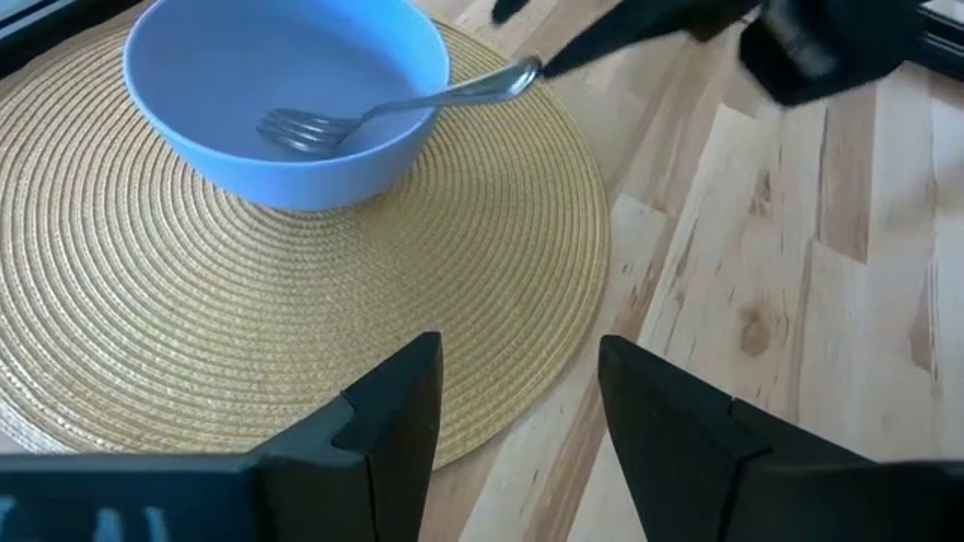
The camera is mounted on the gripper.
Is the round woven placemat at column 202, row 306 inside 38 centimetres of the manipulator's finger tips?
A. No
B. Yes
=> B. Yes
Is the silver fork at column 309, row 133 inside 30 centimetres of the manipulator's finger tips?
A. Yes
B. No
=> A. Yes
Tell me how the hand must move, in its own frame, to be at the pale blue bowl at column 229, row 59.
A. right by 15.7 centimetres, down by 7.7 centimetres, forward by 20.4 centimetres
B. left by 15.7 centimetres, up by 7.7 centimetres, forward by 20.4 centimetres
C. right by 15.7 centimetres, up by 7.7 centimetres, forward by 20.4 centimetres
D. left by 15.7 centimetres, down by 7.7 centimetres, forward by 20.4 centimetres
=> B. left by 15.7 centimetres, up by 7.7 centimetres, forward by 20.4 centimetres
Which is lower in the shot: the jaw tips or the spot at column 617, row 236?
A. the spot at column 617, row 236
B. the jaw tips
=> B. the jaw tips
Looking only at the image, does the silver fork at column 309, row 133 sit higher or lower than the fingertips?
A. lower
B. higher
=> B. higher
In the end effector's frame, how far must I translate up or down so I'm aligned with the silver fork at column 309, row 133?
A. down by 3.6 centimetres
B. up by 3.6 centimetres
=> B. up by 3.6 centimetres
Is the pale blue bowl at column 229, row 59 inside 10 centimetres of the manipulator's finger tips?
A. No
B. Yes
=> A. No
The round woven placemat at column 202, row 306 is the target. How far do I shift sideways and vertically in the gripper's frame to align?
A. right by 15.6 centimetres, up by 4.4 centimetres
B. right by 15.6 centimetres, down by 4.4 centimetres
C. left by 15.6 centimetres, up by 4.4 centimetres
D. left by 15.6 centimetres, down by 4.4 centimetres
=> D. left by 15.6 centimetres, down by 4.4 centimetres
